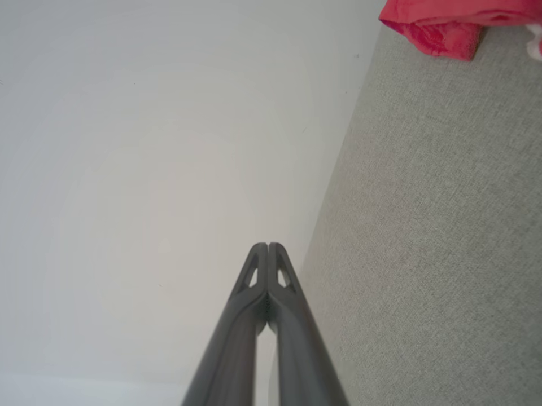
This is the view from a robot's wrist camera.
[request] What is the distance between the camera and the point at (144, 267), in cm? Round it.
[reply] 71
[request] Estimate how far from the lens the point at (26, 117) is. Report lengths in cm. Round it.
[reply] 50
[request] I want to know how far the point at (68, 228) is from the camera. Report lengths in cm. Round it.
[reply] 60
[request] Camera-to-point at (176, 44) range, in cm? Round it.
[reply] 50
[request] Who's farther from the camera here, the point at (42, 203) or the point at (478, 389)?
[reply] point at (42, 203)
